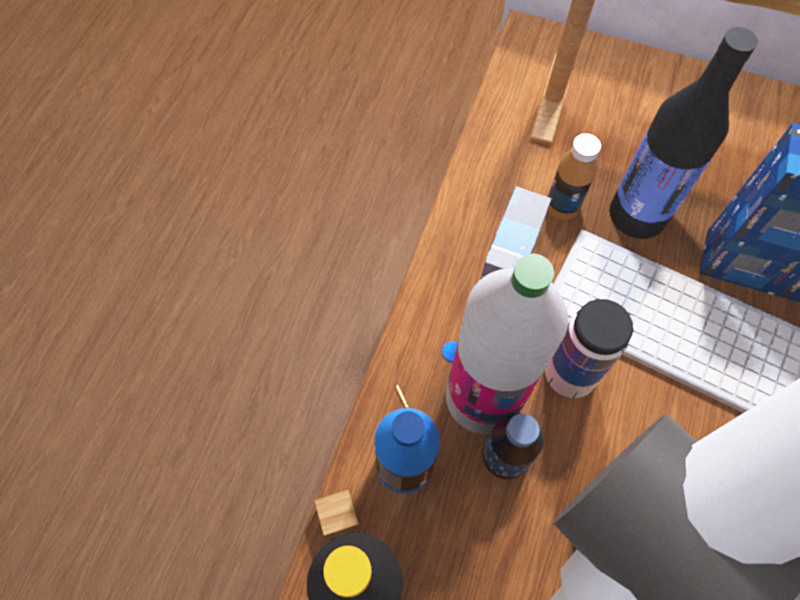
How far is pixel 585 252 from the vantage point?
2.910 ft

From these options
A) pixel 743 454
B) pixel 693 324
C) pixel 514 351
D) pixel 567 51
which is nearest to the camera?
pixel 743 454

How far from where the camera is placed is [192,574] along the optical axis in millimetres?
1459

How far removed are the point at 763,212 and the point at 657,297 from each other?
6.13 inches

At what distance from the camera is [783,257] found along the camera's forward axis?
2.672 ft

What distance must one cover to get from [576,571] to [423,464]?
0.753 ft

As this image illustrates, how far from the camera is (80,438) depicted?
5.167 ft

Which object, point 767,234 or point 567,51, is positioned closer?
point 767,234

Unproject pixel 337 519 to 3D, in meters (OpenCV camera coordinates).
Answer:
(-0.064, 0.223, 0.727)

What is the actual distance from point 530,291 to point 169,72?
5.853ft

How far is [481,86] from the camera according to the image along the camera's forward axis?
1.020 metres

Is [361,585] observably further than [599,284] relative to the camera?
No

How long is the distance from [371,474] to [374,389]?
0.319 feet

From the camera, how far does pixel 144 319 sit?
169.9 centimetres

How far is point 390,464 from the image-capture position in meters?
0.677

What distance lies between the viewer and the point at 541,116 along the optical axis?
984mm

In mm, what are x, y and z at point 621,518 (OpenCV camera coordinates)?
(132, 130, 424)
